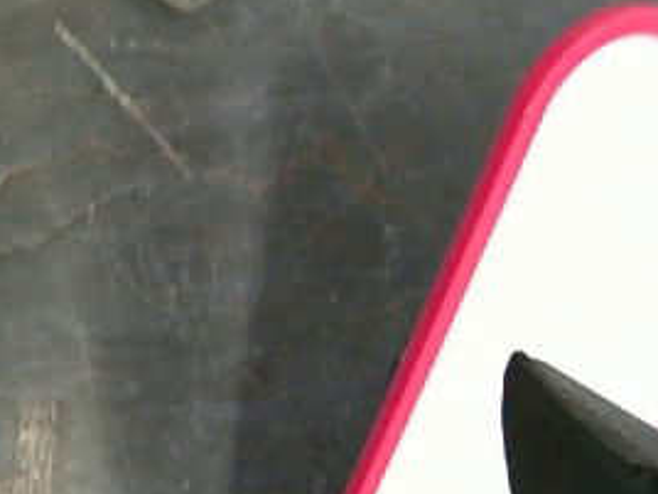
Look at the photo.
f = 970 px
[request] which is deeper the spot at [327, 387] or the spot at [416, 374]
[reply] I'd go with the spot at [327, 387].
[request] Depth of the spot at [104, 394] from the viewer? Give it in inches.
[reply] The spot at [104, 394] sits about 12.6 inches away.
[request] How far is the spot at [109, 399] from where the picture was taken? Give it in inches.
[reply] It's 12.6 inches away.
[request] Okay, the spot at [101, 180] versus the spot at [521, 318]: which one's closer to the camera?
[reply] It looks like the spot at [521, 318] is nearer.
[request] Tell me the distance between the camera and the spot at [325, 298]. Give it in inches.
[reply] 14.7 inches or so.
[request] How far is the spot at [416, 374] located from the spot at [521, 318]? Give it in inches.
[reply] I'd say 1.2 inches.
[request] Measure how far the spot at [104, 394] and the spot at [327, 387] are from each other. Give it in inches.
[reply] 3.6 inches or so.
